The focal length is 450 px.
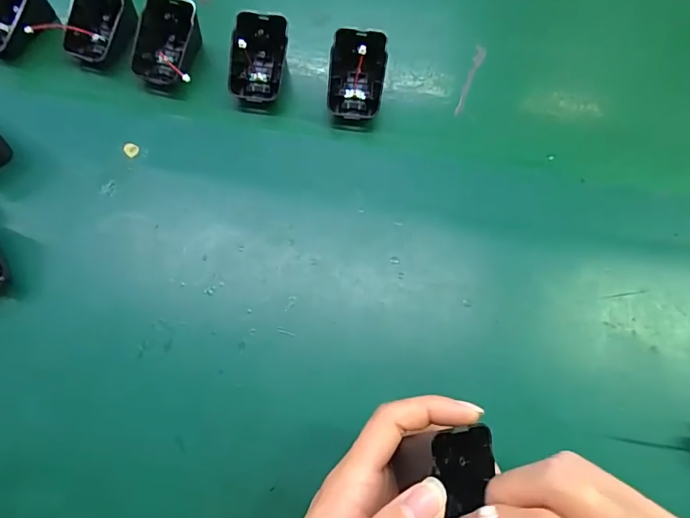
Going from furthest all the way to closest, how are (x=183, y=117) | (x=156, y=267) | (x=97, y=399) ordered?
1. (x=183, y=117)
2. (x=156, y=267)
3. (x=97, y=399)

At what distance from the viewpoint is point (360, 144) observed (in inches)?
14.30

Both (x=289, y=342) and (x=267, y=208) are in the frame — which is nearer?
(x=289, y=342)

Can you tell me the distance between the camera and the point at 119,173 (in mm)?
339

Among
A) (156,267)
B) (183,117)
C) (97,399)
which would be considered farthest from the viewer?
(183,117)

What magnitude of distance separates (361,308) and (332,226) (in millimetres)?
65

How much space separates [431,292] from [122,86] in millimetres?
312

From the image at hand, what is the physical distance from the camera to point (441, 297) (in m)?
0.311

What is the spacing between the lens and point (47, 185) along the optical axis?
1.093 ft

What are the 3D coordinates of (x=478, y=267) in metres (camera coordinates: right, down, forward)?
(0.096, 0.006, 0.321)

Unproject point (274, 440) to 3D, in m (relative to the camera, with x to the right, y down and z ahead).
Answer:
(-0.044, 0.112, 0.277)

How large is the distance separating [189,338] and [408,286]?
15.2cm

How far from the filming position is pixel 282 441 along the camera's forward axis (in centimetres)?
27.7

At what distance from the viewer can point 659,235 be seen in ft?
1.090

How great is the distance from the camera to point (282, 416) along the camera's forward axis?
0.923ft

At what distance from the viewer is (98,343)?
11.65 inches

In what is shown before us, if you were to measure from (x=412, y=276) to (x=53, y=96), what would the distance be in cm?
33.1

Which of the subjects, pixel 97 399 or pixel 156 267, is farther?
pixel 156 267

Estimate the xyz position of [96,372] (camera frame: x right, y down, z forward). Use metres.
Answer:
(-0.160, 0.073, 0.288)

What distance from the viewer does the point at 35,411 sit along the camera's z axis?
278 mm

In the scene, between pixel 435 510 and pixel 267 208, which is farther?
pixel 267 208

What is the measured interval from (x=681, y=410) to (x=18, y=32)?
1.872 ft

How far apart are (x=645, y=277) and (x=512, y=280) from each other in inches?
3.76
